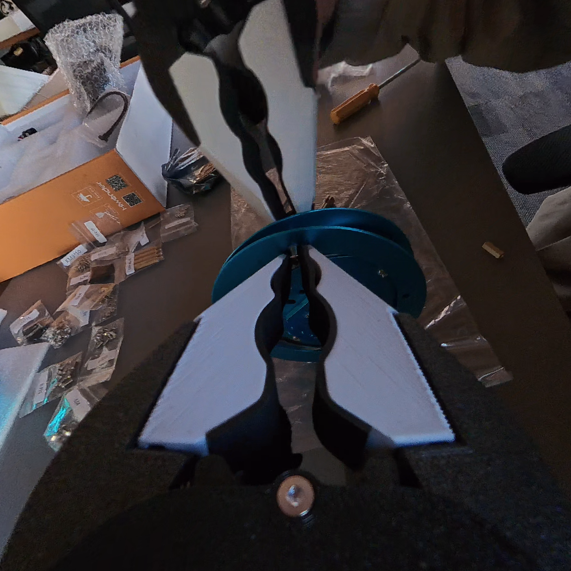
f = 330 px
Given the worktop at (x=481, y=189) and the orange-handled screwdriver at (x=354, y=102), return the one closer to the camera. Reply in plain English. The worktop at (x=481, y=189) and the orange-handled screwdriver at (x=354, y=102) differ in depth, and the closer of them is the worktop.
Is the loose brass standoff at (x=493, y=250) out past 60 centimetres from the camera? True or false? False.
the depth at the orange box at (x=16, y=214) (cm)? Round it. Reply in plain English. The orange box at (x=16, y=214) appears at a camera distance of 38 centimetres.
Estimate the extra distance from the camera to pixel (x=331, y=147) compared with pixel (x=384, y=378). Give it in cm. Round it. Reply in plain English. The difference in camera distance, pixel (x=331, y=147) minus pixel (x=384, y=378), is 30 centimetres.
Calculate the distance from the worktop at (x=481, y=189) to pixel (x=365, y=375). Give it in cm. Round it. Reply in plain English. A straight line from the worktop at (x=481, y=189) to pixel (x=365, y=375) would be 27 centimetres long.
